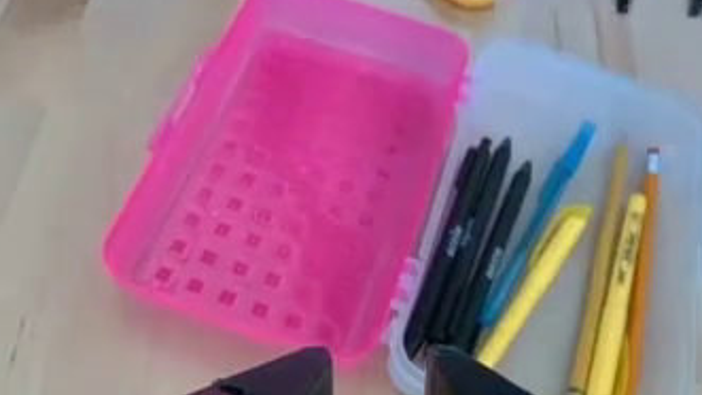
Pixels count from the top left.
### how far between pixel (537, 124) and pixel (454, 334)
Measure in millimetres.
157

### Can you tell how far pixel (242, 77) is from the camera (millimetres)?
408

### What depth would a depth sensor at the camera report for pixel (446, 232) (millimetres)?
356

